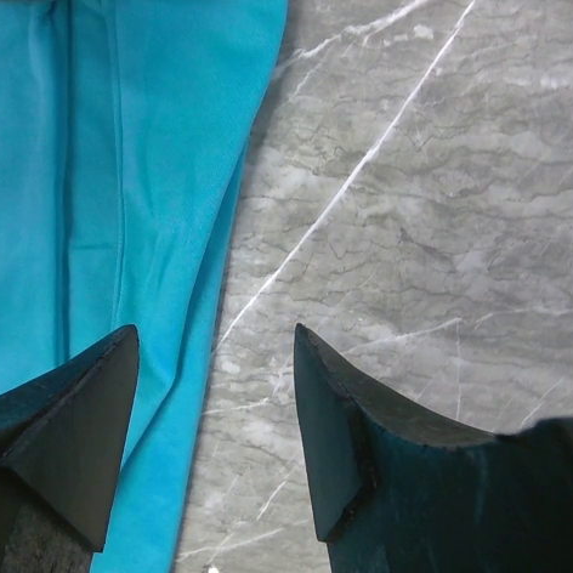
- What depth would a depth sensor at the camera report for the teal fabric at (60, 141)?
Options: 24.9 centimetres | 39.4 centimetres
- 24.9 centimetres
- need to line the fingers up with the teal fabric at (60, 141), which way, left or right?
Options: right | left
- left
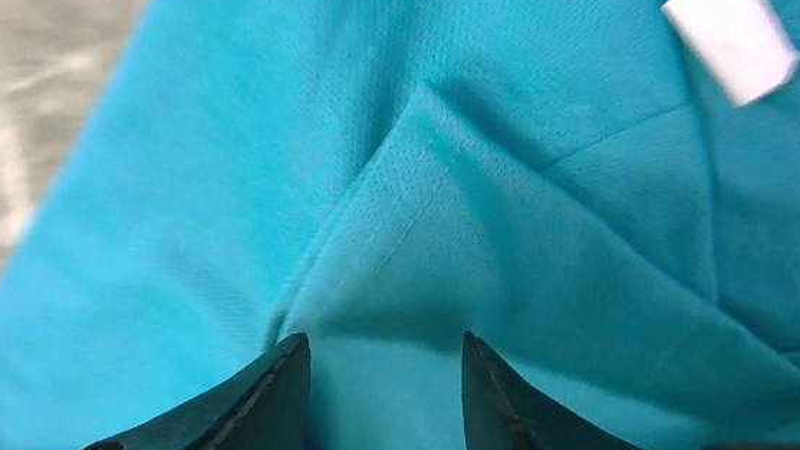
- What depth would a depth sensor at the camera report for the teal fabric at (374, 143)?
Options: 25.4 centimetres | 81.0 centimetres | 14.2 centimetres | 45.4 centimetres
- 14.2 centimetres
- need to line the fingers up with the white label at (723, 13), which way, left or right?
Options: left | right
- right
